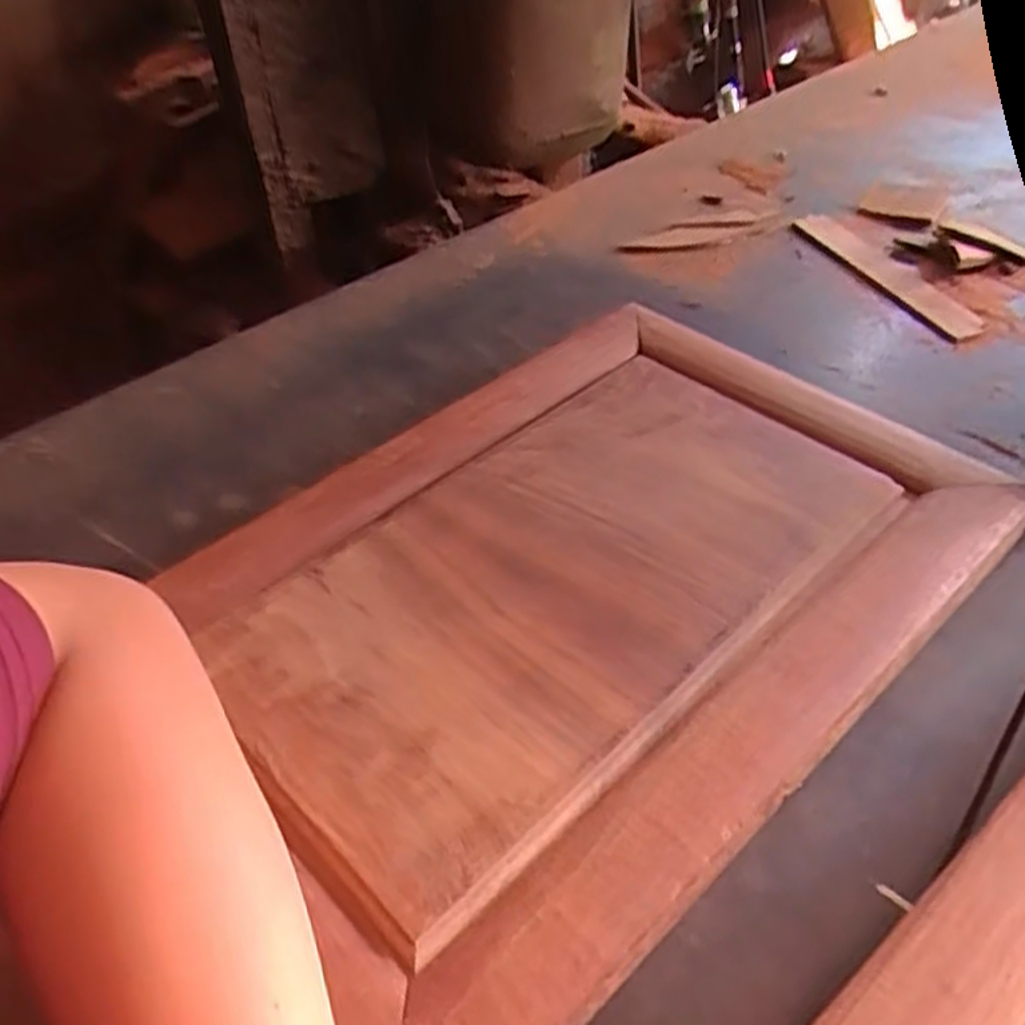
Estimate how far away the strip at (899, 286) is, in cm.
60.4
